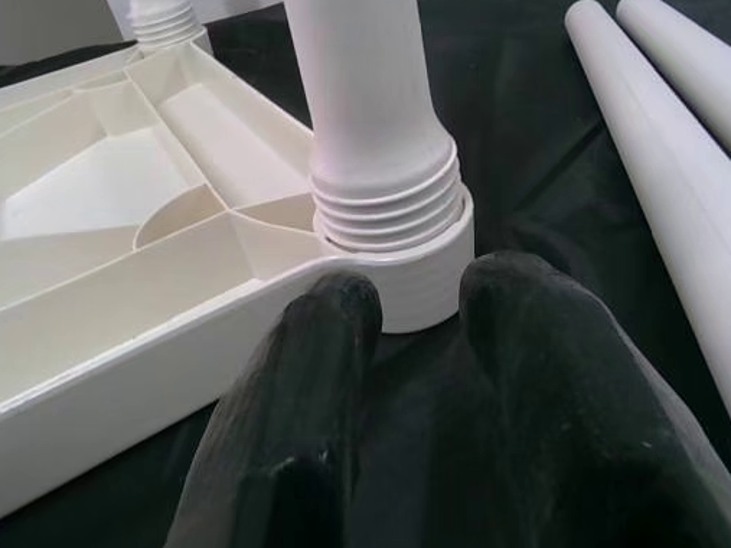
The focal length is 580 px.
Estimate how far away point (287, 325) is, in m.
0.078
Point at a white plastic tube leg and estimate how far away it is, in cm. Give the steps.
Pixel: (385, 180)
Endpoints: (302, 73), (423, 52)
Span in the image = sqrt((423 - 302)^2 + (73 - 52)^2) = 123 px
Physical span ≈ 3.1 cm
Distance = focal length * physical span / span in the image = 580 * 3.1 / 123 = 14.6 cm
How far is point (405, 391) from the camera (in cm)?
15.0
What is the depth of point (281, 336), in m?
0.075
